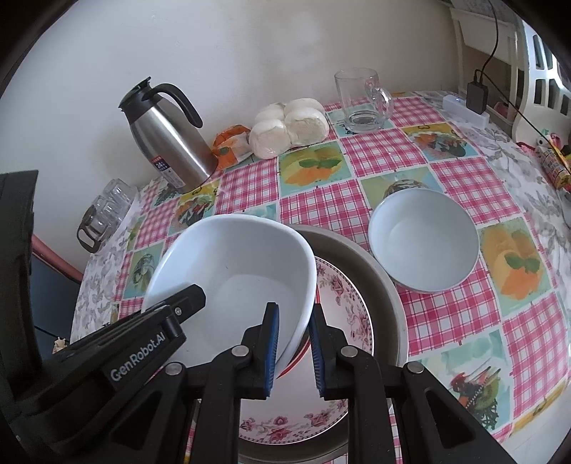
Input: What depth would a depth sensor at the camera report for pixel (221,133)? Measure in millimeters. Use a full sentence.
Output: The camera sees pixel (221,133) at a depth of 444 mm.
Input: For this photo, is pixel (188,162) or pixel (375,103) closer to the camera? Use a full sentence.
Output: Of pixel (188,162) and pixel (375,103), nearest the camera position is pixel (375,103).
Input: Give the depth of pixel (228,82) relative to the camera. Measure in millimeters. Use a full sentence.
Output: From the viewpoint of this photo, pixel (228,82) is 411 mm away.
